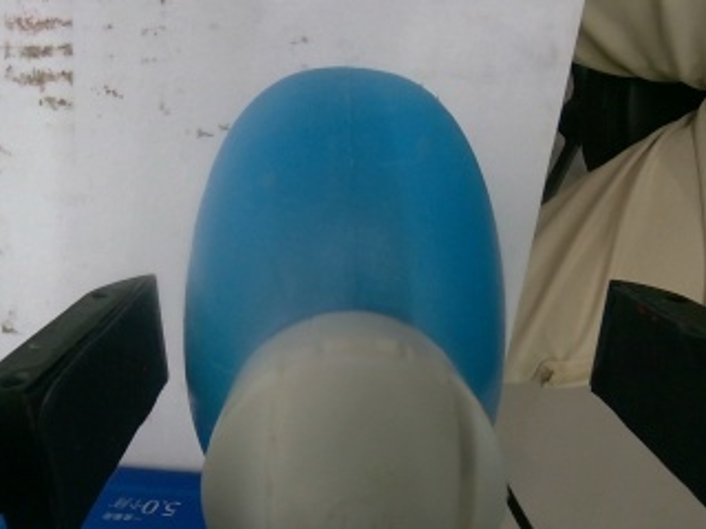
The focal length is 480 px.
| the spot at pixel (124,256) camera range | 229 mm |
| the spot at pixel (113,267) to the spot at pixel (270,60) straight line | 125 mm |
| the spot at pixel (687,503) to the spot at pixel (38,486) straight line | 1364 mm |
| depth at the spot at pixel (270,60) | 212 mm |
| estimated depth of the spot at pixel (113,267) | 230 mm |
| lens-to-spot at pixel (687,503) distance | 1074 mm |
